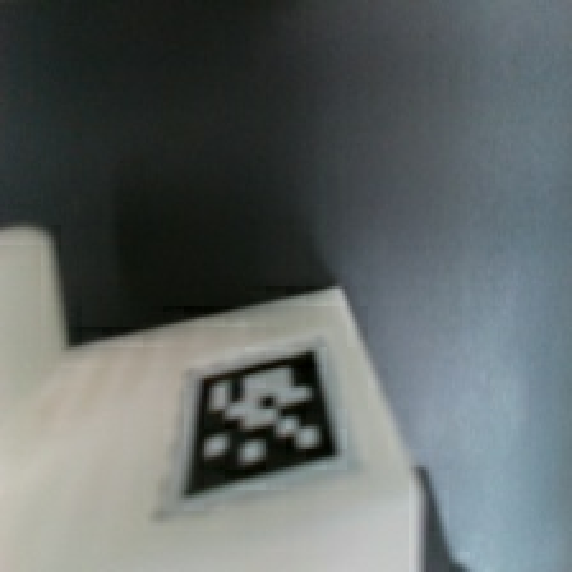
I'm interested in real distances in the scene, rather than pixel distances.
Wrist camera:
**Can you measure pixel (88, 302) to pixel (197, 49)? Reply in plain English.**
Best guess: 35 mm.

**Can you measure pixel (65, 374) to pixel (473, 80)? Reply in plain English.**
Best guess: 86 mm.

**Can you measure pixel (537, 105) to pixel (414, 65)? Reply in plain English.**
Best guess: 27 mm.

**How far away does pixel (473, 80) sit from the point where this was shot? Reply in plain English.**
About 81 mm from the camera.

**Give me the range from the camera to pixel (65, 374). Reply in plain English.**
The depth is 77 mm.

